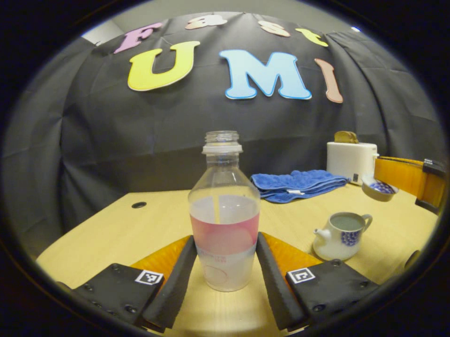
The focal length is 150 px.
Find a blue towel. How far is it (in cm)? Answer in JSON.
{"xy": [302, 185], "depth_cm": 41.0}
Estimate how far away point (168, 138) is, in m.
0.507
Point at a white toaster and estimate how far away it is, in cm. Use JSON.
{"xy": [345, 158], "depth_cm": 41.5}
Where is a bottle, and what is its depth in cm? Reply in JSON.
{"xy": [224, 194], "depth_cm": 9.9}
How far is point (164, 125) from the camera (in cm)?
49.7
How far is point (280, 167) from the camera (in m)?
0.541
